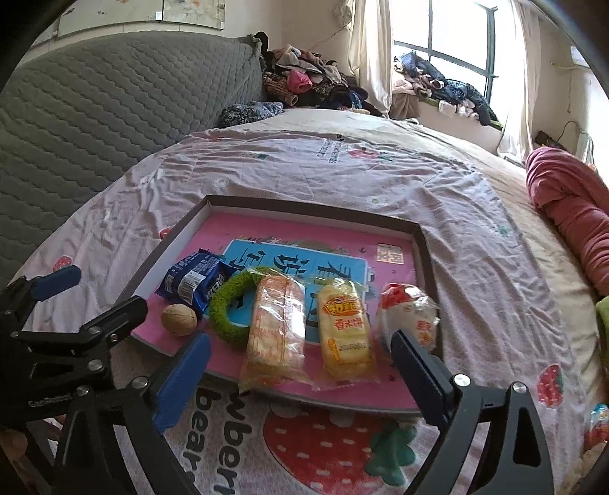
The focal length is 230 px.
Input: Who's farther from the camera here, the walnut @ 179,320 or the blue snack packet @ 194,280?
Output: Farther: the blue snack packet
Input: Are the camera and the yellow rice-cracker pack @ 345,328 less than 0.41 meters apart? Write 1 for yes and 0 for no.
Output: 1
Input: Let me know the depth of the orange cracker pack @ 276,331.
Output: 0.149 meters from the camera.
Input: Where along the depth axis is the shallow grey-rimmed tray @ 423,251, counting from the camera?
Output: 0.243 meters, roughly.
Input: the depth at the surface at 487,373?
Output: Maybe 0.154 meters.
Input: How far off is the red-and-white bag @ 409,318 from whoever took this picture?
Output: Roughly 0.153 meters from the viewpoint.
